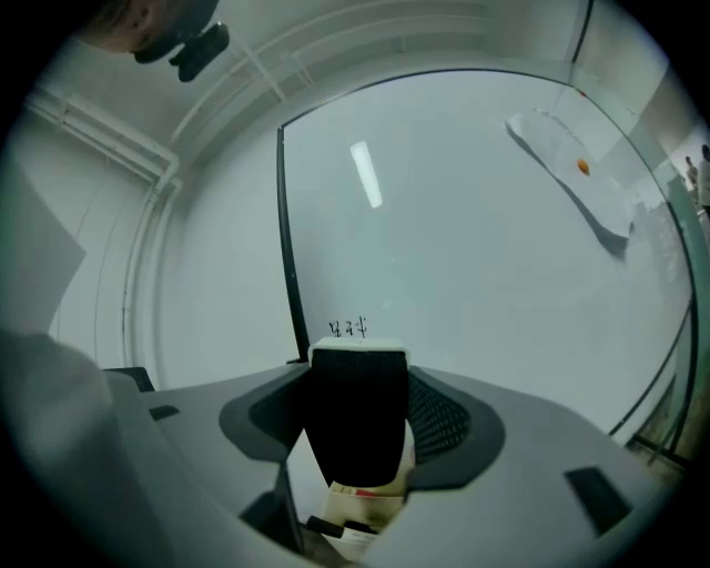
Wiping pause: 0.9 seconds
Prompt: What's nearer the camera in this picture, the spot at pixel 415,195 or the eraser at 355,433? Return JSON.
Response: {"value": "eraser at 355,433"}

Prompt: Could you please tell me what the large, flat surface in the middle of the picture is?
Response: A whiteboard.

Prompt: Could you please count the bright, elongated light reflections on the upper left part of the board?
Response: There is one bright, elongated light reflection there.

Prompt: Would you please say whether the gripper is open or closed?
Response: The gripper is closed around an object, with its jaws held apart by it.

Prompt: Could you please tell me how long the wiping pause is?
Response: The wiping pause is 0.9 seconds.

